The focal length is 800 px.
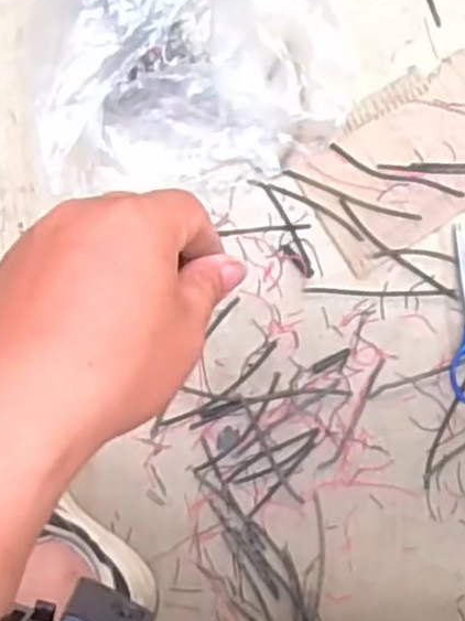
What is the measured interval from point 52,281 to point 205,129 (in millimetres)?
520

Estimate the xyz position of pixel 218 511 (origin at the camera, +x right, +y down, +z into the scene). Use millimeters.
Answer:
(-13, 186, 730)

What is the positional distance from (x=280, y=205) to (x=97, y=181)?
0.549 feet

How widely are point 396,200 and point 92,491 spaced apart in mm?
392

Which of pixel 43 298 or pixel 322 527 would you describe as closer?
pixel 43 298

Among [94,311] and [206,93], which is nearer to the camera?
[94,311]

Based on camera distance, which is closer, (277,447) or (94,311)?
(94,311)

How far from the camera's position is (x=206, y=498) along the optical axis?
28.81 inches

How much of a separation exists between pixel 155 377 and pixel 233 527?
49.2 centimetres

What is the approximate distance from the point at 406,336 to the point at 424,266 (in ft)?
0.222

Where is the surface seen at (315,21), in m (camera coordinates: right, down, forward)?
(0.069, -0.235, 0.678)

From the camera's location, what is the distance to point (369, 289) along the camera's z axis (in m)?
0.743

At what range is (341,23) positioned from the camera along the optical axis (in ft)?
2.176

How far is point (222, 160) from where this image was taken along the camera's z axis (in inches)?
29.92

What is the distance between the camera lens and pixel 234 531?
0.726 metres

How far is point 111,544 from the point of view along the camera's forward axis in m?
0.706

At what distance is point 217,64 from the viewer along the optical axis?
736mm

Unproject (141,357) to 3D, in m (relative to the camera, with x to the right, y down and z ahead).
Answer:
(-0.029, 0.016, 0.262)

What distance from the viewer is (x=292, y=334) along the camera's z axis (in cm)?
74.4

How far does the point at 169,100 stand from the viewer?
0.744 metres

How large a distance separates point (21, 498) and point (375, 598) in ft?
1.817
